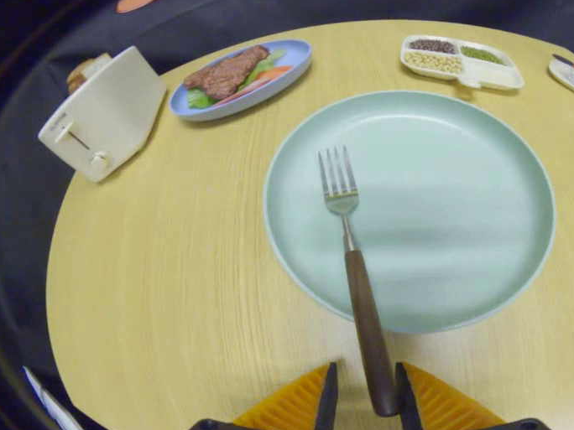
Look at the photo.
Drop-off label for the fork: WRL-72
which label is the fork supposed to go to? The fork should go to WRL-72.
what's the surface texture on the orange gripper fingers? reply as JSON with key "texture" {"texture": "ridged"}
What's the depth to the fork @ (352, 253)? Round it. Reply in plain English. The fork @ (352, 253) is at a depth of 6 inches.
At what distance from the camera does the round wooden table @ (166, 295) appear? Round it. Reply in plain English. The round wooden table @ (166, 295) has a depth from the camera of 8 inches.
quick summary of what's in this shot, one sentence A gripper is at the handle of a fork lying over a pale green plate on a wooden table, with a white toaster, a dish of meat and vegetables and a small divided tray behind.
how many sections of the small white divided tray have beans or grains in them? three sections
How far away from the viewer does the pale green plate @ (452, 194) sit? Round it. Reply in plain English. The pale green plate @ (452, 194) has a depth from the camera of 7 inches.
